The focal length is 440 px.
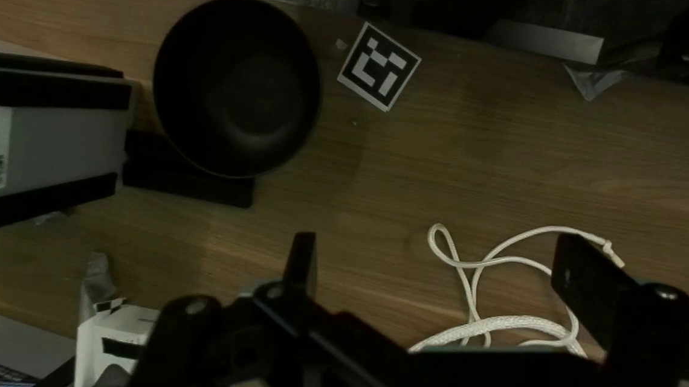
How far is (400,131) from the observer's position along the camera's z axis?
0.474 metres

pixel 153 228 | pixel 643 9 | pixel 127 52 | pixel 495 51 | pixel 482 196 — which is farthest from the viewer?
pixel 643 9

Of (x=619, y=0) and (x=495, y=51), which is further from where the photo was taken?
(x=619, y=0)

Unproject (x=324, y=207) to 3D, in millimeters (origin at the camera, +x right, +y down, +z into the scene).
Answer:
(-22, 16, 505)

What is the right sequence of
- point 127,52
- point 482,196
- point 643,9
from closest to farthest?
point 482,196 < point 127,52 < point 643,9

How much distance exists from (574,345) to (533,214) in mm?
152

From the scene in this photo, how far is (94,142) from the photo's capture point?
47.8 centimetres

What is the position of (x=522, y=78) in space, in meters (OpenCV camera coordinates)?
(0.180, -0.116, 0.443)

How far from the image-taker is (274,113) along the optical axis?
49.2 centimetres

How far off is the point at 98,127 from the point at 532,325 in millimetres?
514

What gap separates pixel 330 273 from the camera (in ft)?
1.702

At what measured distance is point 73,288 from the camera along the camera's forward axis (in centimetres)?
58.2

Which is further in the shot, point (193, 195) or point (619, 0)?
point (619, 0)

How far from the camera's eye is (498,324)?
0.483m

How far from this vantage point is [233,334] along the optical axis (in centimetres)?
10.5

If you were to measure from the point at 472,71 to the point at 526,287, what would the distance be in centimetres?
24.0

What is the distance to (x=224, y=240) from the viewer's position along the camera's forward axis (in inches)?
21.05

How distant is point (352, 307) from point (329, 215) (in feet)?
0.373

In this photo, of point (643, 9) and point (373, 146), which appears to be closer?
point (373, 146)

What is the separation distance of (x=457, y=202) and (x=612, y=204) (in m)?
0.155

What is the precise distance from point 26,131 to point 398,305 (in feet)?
1.326

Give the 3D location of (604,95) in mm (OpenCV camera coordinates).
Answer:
(258, -98, 434)

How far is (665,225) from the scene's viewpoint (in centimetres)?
44.6
